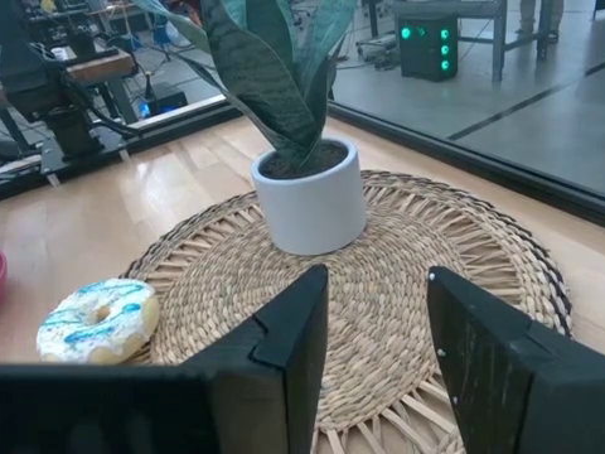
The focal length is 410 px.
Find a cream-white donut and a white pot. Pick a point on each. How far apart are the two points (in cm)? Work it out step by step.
Cream-white donut: pixel (97, 328), depth ~ 29.0 cm
White pot: pixel (313, 206), depth ~ 33.9 cm
Gap in the image plane ~ 17.7 cm
Depth gap = 33.9 - 29.0 = 4.9 cm
Straight-line distance = sqrt(gap in the image plane**2 + depth gap**2) = sqrt(17.7**2 + 4.9**2) = 18.4 cm
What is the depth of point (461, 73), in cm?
309.1
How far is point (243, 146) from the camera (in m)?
0.629
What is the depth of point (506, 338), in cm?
6.9
